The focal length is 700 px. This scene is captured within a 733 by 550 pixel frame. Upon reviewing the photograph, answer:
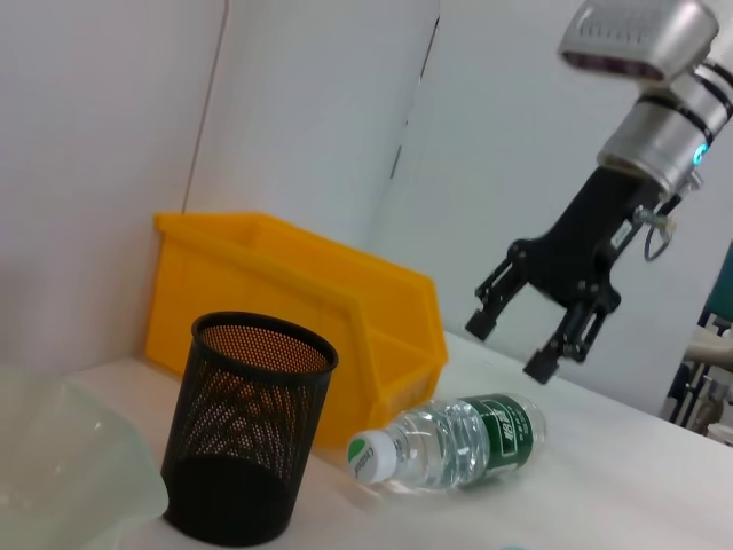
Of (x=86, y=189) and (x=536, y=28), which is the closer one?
(x=86, y=189)

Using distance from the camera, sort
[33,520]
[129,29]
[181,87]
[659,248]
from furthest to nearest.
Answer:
[659,248], [181,87], [129,29], [33,520]

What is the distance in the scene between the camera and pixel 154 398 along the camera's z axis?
508mm

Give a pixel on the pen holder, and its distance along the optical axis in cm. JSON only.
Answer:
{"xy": [246, 429], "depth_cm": 36.3}

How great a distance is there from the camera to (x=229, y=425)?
0.362m

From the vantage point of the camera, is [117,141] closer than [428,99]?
Yes

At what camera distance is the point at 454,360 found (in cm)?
78.5

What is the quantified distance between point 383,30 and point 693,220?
0.400 m

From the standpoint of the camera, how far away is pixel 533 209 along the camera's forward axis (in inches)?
33.09

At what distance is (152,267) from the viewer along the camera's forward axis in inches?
21.30

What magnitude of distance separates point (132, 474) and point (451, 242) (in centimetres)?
61.4

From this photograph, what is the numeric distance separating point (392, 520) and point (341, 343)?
0.118 metres

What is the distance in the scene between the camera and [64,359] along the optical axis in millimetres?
493

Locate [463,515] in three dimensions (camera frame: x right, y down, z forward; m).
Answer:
(0.071, 0.161, 0.475)

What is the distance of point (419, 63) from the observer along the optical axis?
0.859m

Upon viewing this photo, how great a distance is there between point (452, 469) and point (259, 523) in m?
0.150

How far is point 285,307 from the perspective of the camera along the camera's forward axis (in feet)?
1.609

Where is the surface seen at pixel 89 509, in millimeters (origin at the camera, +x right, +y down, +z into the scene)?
(-124, 107, 327)
